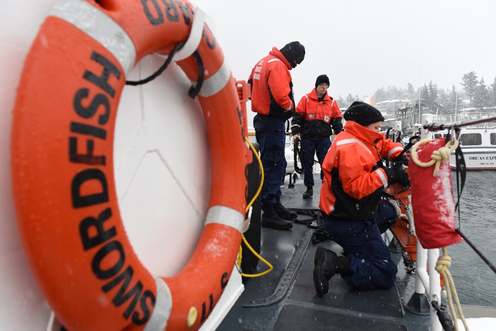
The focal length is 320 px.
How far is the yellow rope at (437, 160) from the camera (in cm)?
132.0
